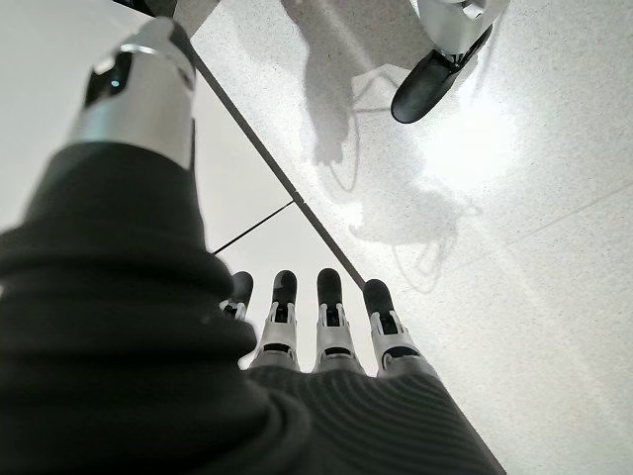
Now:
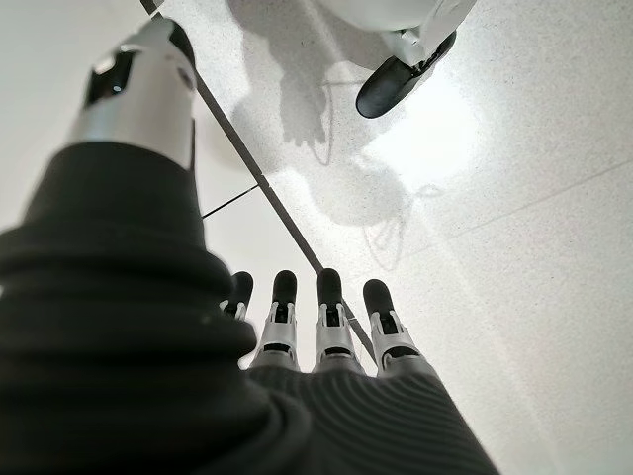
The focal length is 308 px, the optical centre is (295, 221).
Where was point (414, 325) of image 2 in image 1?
[477, 343]
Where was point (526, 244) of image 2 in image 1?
[601, 245]
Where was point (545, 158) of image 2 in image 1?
[612, 147]
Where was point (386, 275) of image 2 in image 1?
[438, 289]
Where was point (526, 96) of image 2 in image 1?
[581, 82]
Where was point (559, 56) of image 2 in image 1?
[613, 36]
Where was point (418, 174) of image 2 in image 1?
[465, 176]
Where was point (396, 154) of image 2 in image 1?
[437, 157]
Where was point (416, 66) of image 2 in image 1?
[454, 63]
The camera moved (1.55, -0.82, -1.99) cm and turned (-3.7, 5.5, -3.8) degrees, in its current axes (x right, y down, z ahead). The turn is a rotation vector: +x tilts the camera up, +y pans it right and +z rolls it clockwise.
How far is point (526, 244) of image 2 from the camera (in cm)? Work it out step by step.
Same point in image 1: (601, 245)
Lens distortion: too large to triangulate
Depth ≈ 58.4 cm
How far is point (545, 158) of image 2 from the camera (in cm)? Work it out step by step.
Same point in image 1: (612, 147)
Lens distortion: too large to triangulate
Depth ≈ 53.8 cm
